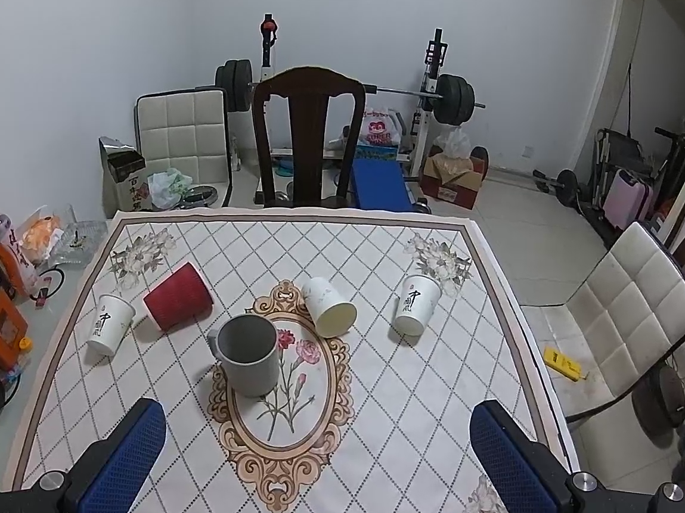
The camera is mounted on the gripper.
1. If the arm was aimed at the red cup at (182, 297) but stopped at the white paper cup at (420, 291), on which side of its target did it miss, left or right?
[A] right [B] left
A
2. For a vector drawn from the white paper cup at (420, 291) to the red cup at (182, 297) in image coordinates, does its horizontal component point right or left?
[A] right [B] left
B
